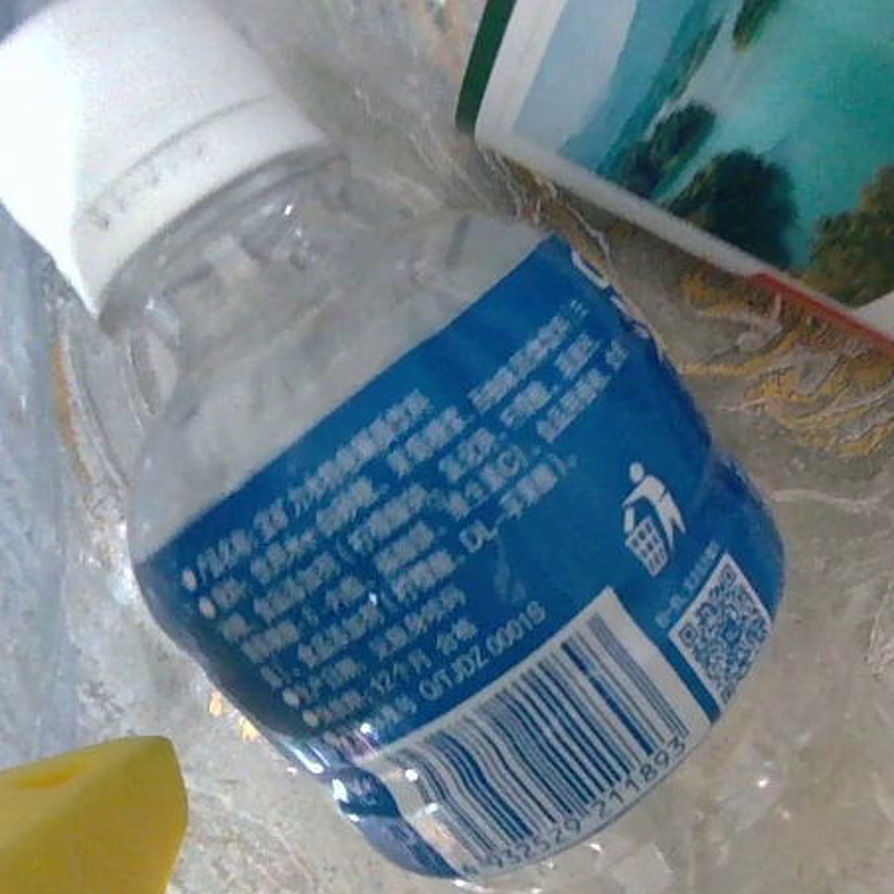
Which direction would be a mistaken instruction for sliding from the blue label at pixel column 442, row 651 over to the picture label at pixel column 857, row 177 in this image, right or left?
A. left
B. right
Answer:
A. left
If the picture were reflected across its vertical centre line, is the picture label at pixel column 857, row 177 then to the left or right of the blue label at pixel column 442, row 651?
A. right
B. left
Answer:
B. left
